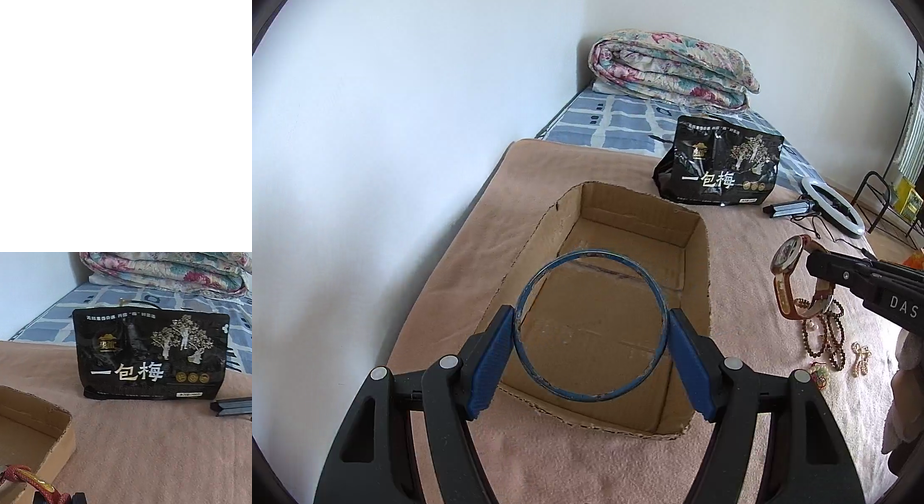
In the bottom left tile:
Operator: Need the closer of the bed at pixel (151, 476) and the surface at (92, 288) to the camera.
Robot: The bed at pixel (151, 476)
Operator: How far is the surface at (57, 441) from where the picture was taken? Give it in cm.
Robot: 24.0 cm
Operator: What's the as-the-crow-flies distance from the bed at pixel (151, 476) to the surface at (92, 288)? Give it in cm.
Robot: 89.5 cm
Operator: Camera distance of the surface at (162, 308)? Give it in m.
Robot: 0.794 m
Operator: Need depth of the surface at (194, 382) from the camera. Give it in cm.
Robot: 38.2 cm
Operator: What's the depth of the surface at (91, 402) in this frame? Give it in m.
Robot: 0.389 m
